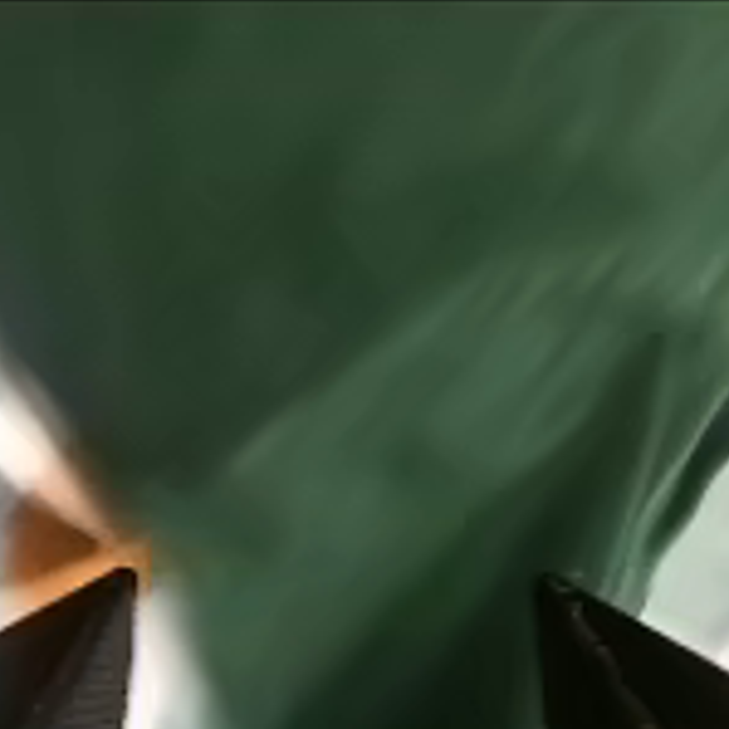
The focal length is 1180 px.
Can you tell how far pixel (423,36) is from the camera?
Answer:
16.7 centimeters.
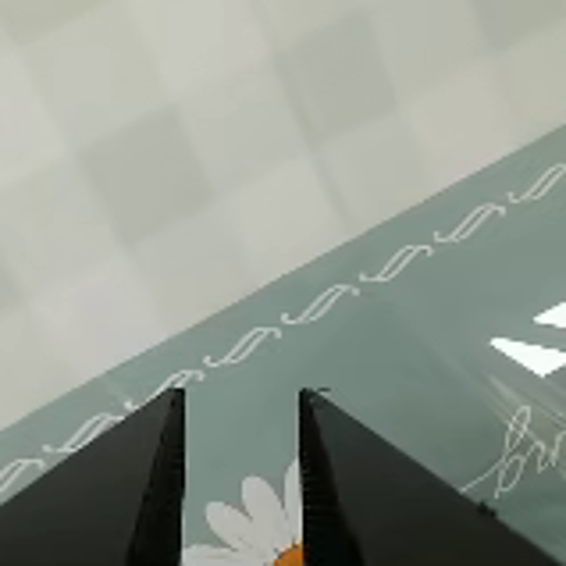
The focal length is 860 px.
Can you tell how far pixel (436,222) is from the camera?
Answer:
35.2 centimeters.
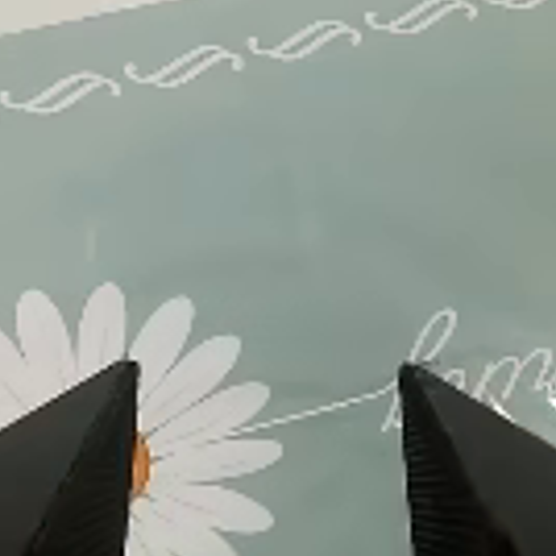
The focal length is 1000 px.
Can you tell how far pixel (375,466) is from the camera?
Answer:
33.6 centimeters.
